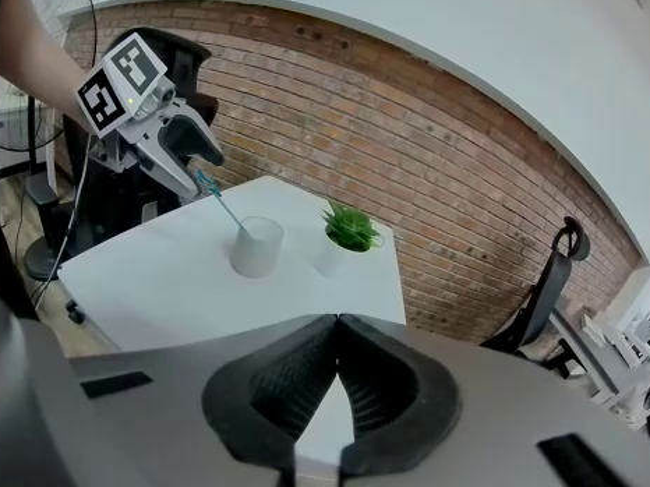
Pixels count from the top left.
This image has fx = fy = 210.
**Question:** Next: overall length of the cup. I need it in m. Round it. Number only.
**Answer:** 0.12

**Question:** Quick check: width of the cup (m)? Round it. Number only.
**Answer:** 0.08

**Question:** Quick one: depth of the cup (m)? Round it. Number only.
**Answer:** 0.36

